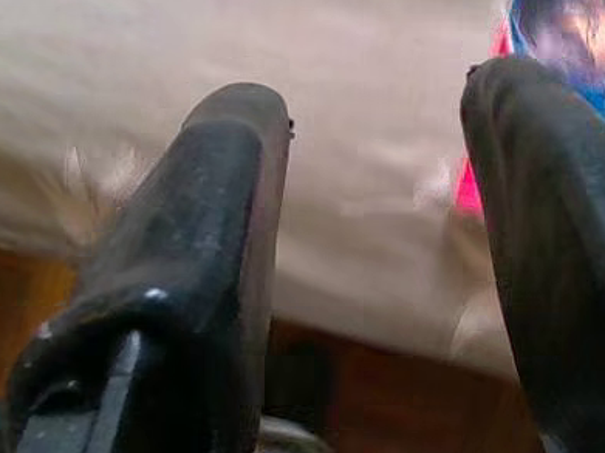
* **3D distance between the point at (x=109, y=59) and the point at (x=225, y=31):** 5.3 centimetres
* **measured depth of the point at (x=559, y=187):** 6.3 centimetres
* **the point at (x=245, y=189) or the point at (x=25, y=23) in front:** The point at (x=245, y=189)
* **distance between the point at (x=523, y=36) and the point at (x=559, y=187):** 22.5 centimetres
